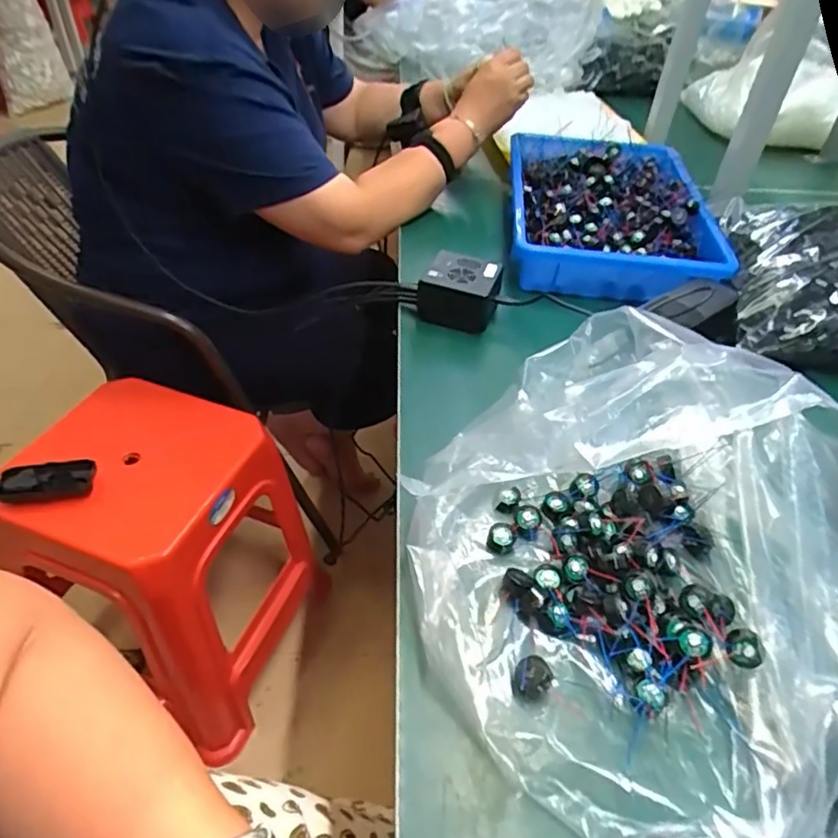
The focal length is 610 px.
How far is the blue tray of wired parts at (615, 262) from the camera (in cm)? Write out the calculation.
Edge pixels: (510, 259), (737, 259)
True size ≈ 31.1 cm
Size in the image = 737 - 510 = 227 px
Depth = focal length × true size / size in the image = 610 × 31.1 / 227 = 83.6 cm
